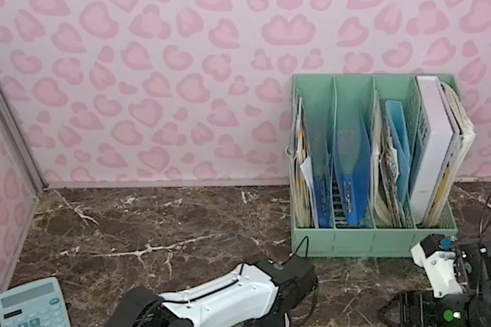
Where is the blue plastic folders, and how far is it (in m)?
(346, 186), 1.203 m
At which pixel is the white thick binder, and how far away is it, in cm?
(432, 194), 106.3 cm
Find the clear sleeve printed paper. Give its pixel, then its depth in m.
(306, 92), 1.066 m
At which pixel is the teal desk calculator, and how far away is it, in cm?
(34, 321), 98.2 cm
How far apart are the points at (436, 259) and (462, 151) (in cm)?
32.0
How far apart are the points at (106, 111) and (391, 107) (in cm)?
60.2
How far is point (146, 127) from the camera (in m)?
1.150
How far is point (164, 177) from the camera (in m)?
1.271
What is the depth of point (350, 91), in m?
1.066
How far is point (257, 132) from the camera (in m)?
1.167
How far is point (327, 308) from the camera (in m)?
1.020
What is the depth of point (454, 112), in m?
0.984
